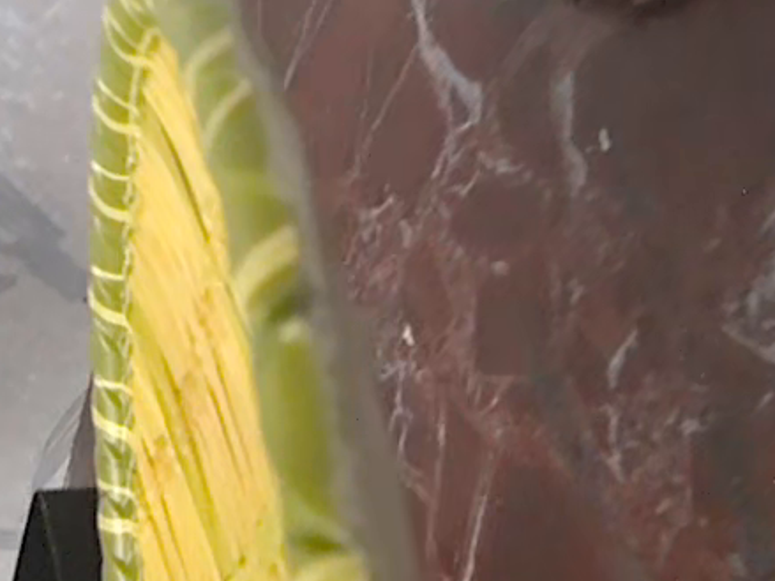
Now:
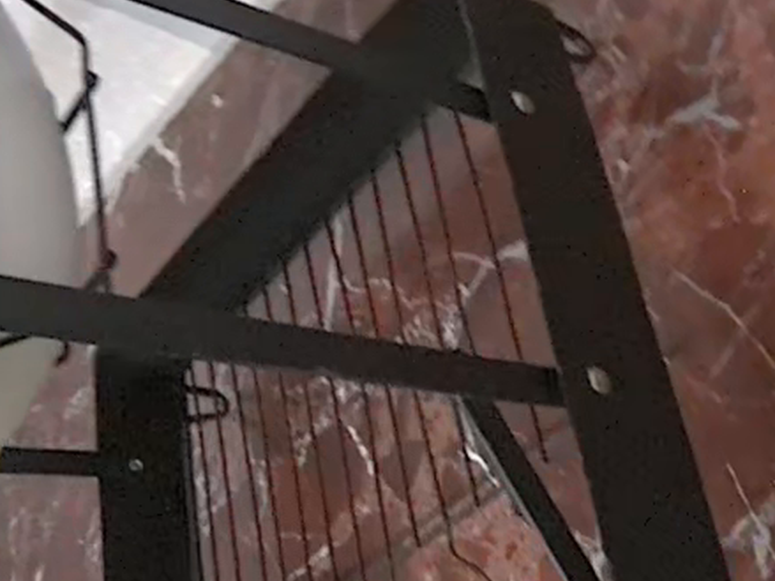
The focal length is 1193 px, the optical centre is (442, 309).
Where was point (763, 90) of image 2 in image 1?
hidden
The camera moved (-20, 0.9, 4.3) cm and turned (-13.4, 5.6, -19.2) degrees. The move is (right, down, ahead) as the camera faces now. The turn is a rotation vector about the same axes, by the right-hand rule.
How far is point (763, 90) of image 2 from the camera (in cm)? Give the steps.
Match in image 1: hidden, so can't triangulate
Estimated depth ≈ 38.1 cm
